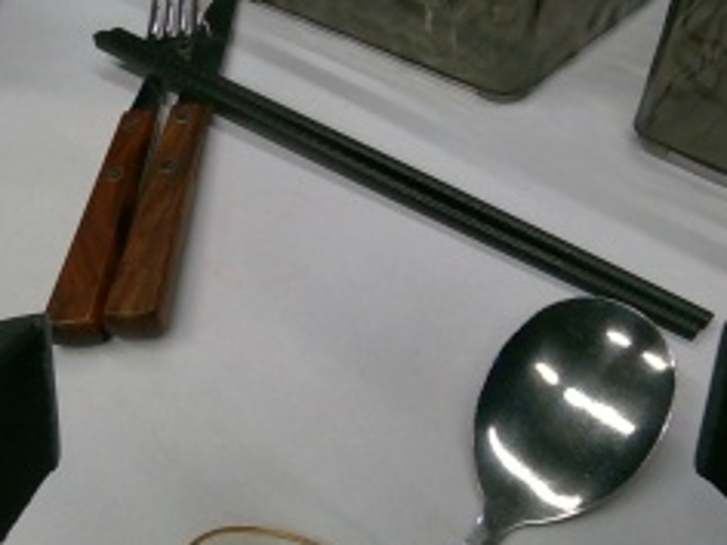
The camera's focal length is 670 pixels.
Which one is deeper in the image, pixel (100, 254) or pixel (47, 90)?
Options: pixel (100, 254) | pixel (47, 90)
pixel (47, 90)
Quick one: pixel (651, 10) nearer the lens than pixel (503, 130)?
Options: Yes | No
No
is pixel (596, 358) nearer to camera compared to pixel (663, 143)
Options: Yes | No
Yes
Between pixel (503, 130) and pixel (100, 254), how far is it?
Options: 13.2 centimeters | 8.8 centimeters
13.2 centimeters
